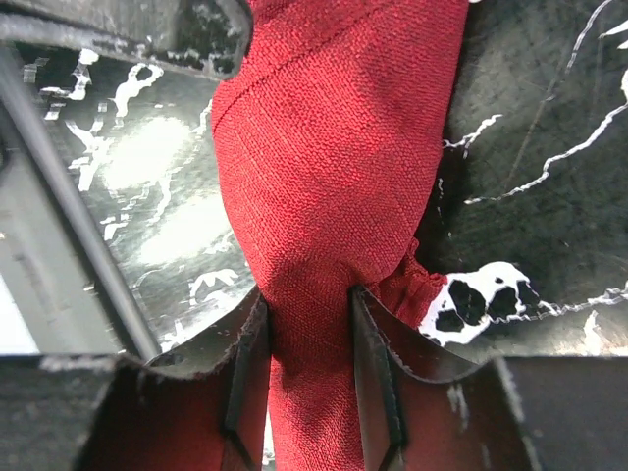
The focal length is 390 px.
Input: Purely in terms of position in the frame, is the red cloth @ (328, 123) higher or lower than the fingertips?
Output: Higher
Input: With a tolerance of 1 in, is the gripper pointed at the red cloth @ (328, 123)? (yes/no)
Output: No
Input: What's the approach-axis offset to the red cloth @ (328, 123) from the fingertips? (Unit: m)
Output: 0.008 m
